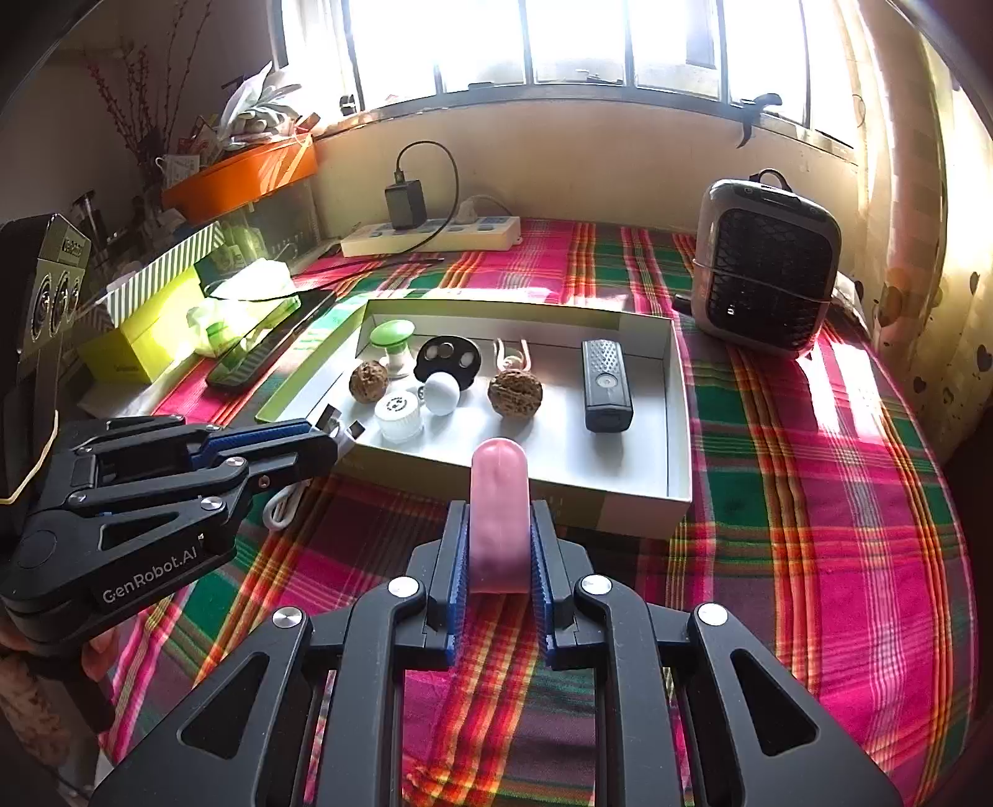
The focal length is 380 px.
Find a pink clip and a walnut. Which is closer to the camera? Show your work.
Pink clip: pixel (498, 486), depth ~ 11.2 cm
Walnut: pixel (515, 390), depth ~ 21.4 cm
Depths: 11.2 < 21.4
Answer: pink clip
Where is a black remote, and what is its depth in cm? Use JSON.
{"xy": [605, 379], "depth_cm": 21.5}
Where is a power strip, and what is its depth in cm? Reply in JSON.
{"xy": [498, 233], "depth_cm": 42.3}
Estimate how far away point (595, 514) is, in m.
0.162
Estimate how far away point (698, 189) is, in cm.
41.3
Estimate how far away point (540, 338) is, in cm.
27.7
